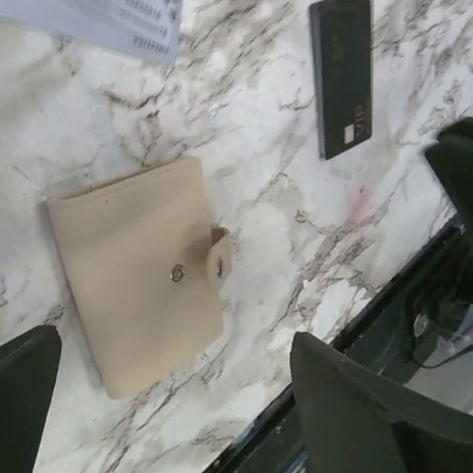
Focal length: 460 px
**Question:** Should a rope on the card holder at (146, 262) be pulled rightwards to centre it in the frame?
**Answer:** yes

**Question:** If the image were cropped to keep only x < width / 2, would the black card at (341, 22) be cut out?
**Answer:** yes

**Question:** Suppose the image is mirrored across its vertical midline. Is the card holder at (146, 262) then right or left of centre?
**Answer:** right

